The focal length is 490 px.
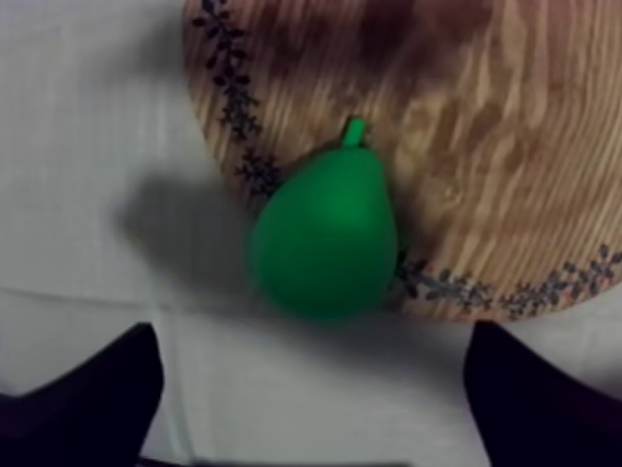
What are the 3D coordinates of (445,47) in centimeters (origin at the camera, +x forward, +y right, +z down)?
(22.1, 6.6, -9.2)

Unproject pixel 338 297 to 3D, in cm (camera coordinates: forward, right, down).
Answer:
(19.6, 1.1, 2.6)

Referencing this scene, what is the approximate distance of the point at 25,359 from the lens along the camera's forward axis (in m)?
0.315

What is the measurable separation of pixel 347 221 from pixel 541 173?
11.6cm

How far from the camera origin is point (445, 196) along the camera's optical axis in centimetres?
23.9

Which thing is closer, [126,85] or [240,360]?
[126,85]

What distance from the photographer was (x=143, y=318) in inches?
11.31

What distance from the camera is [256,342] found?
0.922 feet

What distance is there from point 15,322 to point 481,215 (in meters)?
0.324

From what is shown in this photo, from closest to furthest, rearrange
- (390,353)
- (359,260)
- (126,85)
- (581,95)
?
(359,260)
(581,95)
(126,85)
(390,353)

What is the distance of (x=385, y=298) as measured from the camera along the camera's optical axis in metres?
0.250

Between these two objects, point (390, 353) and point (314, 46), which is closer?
point (314, 46)

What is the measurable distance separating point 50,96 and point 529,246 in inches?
11.35

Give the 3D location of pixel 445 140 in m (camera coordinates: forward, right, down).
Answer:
(0.232, 0.067, -0.046)

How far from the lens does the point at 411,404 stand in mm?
281

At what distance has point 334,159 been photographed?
0.209 m

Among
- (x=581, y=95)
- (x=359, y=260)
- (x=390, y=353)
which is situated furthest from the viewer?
(x=390, y=353)

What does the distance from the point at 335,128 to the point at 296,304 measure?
9.2cm

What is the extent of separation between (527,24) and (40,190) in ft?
0.979

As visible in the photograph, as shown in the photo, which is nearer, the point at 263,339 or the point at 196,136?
the point at 196,136

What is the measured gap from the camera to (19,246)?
28.7cm

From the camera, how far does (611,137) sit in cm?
21.8

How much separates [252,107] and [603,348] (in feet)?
0.821
